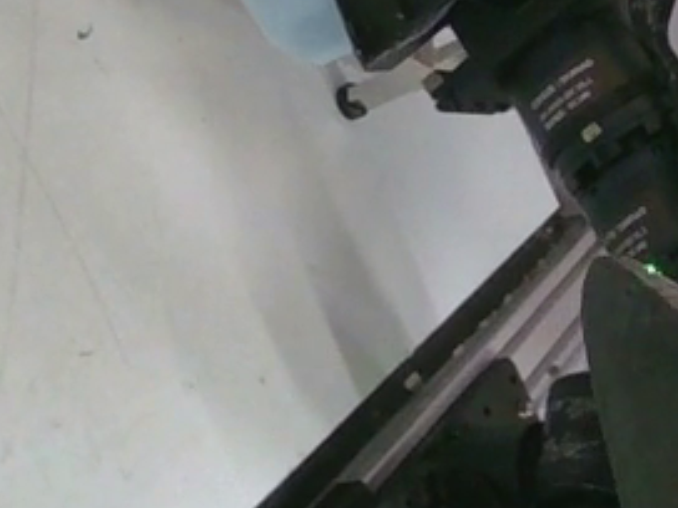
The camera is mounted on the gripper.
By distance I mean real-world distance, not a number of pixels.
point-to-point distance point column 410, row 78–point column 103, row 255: 23.6 cm.
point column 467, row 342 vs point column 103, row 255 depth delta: 21.2 cm.
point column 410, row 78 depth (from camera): 65.0 cm.
